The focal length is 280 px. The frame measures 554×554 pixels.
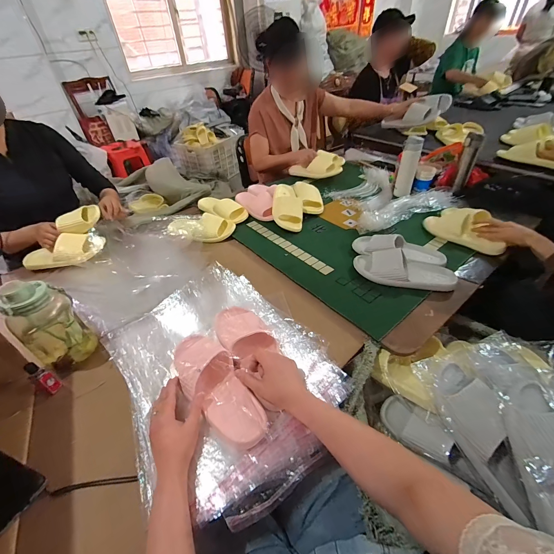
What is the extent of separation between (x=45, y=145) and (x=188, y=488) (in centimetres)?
119.9

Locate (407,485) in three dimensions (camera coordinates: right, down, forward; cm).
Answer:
(17.4, 27.8, 36.8)

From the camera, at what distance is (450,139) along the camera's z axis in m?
1.327

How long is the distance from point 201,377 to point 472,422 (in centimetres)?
47.4

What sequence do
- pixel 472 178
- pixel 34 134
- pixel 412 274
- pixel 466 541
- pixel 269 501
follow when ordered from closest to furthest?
pixel 466 541, pixel 269 501, pixel 412 274, pixel 34 134, pixel 472 178

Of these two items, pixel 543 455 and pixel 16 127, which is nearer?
pixel 543 455

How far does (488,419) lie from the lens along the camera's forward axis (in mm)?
462

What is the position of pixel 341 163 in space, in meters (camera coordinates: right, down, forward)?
(0.302, -0.534, 1.299)

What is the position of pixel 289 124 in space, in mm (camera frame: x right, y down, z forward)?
(65, -792, 1442)

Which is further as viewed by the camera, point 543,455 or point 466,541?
point 543,455

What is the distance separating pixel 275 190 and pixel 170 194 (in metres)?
0.487

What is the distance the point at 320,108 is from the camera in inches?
62.24

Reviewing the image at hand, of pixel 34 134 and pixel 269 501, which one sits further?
pixel 34 134

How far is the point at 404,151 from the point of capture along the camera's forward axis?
1.047 meters

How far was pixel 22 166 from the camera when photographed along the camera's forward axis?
3.061 ft

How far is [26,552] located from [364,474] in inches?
19.56

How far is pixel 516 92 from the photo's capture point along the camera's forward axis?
1.839 m

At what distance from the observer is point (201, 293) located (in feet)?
2.247

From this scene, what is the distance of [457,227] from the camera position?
890mm

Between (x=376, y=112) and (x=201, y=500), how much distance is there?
5.338ft

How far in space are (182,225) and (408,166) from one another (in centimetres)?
88.4

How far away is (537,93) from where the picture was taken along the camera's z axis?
6.166 feet

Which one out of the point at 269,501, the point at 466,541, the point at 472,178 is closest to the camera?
the point at 466,541
